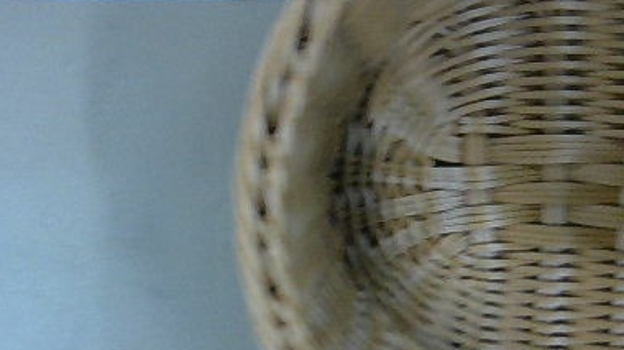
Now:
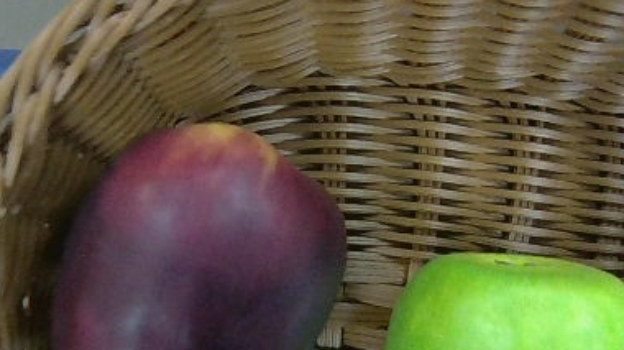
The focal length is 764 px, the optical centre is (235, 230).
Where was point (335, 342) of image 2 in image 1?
[558, 219]
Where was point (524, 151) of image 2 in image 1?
out of view
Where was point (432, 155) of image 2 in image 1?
out of view
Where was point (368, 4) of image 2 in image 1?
out of view
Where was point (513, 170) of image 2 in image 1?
out of view
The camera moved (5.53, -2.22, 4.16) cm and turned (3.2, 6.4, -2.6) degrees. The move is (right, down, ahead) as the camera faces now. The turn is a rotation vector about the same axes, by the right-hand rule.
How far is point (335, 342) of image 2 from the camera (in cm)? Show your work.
Match in image 1: (558, 219)
Lens distortion: small
Without the rotation = (558, 219) rotated by (-3.2, -6.4, 2.6) degrees = (461, 274)
Disparity in x = 461 - 335 = 126 px
Pixels from centre = 461 - 235 = 226 px
Depth = (focal length · move right - pixels from centre · move ahead) / disparity = (764 · 5.53 - 226 · 4.16) / 126 = (4224.92 - 940.16) / 126 = 3284.76 / 126 = 26.1 cm
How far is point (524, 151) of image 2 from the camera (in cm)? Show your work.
Match in image 1: out of view, so can't triangulate
Estimated depth ≈ 26.6 cm
